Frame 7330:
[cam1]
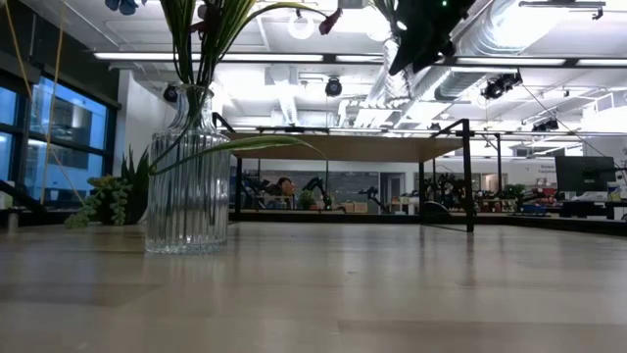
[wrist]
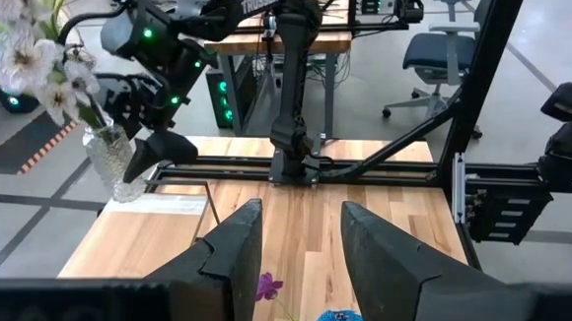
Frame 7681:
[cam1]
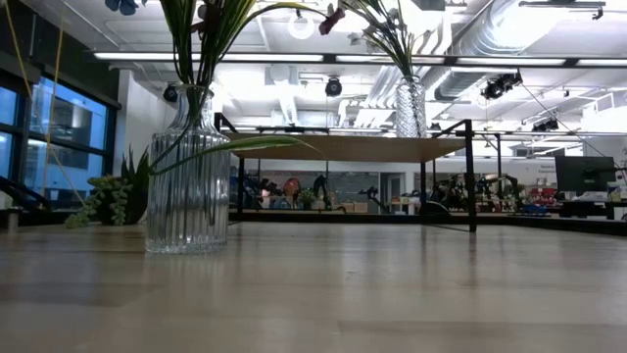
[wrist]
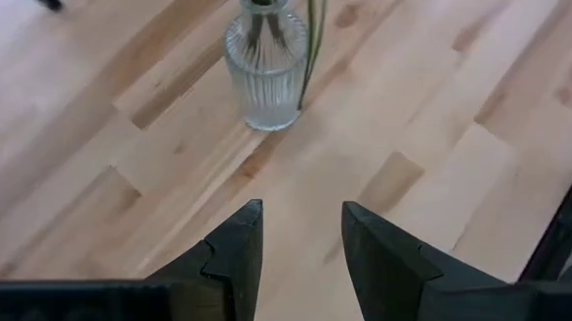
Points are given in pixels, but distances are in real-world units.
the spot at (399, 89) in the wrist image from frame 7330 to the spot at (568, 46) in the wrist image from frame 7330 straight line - 2.02 metres
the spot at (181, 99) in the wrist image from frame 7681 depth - 0.29 metres
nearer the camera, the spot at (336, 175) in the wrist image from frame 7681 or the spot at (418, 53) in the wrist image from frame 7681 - the spot at (336, 175) in the wrist image from frame 7681
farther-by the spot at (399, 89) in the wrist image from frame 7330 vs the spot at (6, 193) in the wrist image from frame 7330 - 0.72 metres
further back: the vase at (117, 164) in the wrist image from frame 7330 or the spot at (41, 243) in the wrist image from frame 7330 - the spot at (41, 243) in the wrist image from frame 7330
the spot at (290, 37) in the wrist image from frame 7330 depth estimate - 0.61 metres
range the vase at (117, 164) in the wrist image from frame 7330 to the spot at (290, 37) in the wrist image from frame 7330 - 0.39 metres
